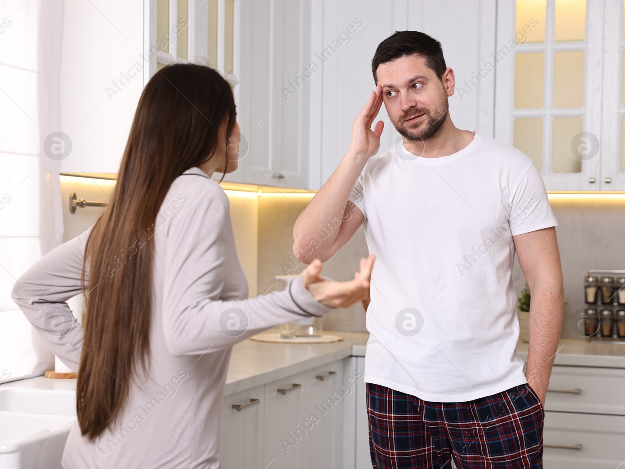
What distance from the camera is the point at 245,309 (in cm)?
81

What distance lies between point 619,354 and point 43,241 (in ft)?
6.56

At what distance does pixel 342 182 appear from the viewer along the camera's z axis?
1.47 meters

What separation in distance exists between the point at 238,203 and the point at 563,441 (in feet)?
5.45

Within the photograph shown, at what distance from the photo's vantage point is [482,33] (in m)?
2.69

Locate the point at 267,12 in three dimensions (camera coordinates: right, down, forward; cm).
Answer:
(-17, -82, 252)

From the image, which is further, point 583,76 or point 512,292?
point 583,76

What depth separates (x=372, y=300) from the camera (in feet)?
5.01

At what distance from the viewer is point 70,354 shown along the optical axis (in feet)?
3.64

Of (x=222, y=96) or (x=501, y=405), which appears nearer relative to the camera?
(x=222, y=96)

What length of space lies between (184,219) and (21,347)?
122 centimetres

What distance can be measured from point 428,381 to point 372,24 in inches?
72.1

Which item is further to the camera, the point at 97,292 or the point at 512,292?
the point at 512,292

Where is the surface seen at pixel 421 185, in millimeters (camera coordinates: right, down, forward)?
(238, -107, 1473)

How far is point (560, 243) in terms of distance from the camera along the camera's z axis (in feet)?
9.49

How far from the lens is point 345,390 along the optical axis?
2579mm

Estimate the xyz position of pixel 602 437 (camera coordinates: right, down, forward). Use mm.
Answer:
(1033, 723, 2408)

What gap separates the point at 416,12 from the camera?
9.01 ft

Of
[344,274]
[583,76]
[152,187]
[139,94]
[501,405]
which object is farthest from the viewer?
[344,274]

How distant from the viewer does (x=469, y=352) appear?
4.53 ft

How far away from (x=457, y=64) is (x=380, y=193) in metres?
1.38

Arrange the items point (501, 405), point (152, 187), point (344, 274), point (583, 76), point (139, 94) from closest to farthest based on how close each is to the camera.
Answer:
point (152, 187) < point (501, 405) < point (139, 94) < point (583, 76) < point (344, 274)

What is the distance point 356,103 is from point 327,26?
356 millimetres
